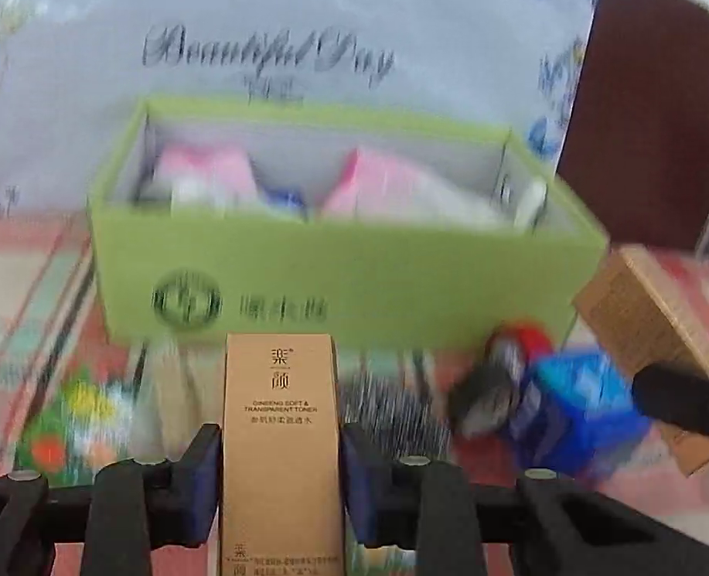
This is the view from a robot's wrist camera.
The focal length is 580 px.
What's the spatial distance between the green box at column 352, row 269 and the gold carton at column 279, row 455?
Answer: 6.6 inches
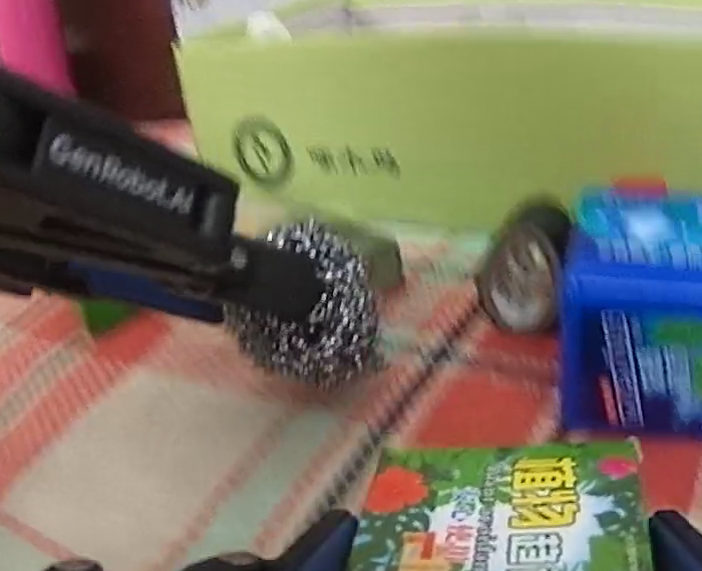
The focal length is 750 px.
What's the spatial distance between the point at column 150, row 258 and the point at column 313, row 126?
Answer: 7.8 inches
